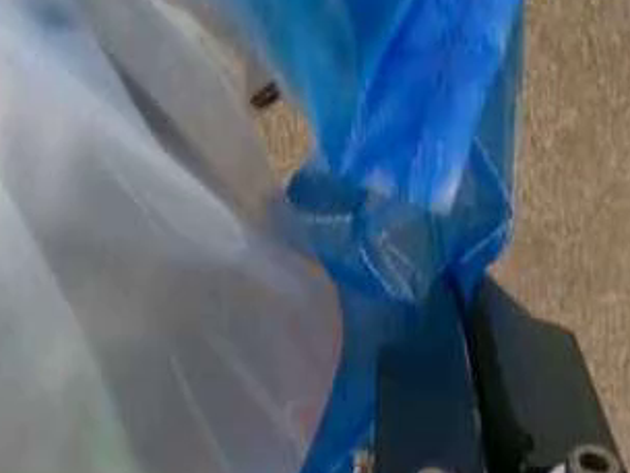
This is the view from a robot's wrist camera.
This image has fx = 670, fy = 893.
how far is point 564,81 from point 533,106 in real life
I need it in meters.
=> approx. 0.022 meters
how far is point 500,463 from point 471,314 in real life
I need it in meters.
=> approx. 0.032 meters
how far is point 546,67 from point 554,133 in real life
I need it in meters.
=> approx. 0.038 meters
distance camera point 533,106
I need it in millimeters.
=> approx. 390 millimeters
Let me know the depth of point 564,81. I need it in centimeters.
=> approx. 39.0 centimeters
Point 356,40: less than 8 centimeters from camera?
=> no
